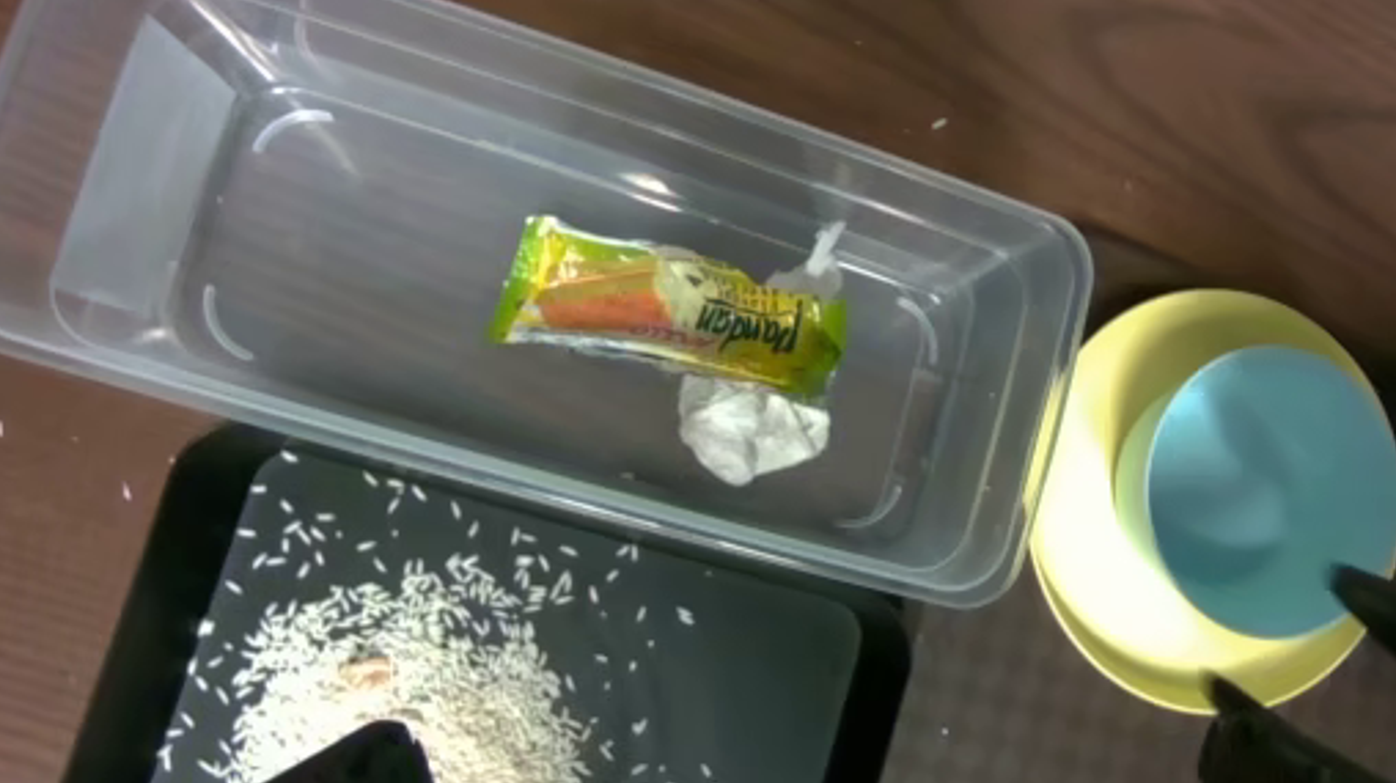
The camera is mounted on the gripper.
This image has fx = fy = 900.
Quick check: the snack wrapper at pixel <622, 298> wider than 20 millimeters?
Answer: Yes.
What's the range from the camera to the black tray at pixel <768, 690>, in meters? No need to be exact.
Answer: About 0.38 meters.
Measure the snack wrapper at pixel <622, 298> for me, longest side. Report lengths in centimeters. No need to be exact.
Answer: About 13 centimeters.
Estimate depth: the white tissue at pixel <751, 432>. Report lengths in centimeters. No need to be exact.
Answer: About 34 centimeters.
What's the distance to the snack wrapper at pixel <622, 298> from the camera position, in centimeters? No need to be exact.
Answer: About 34 centimeters.
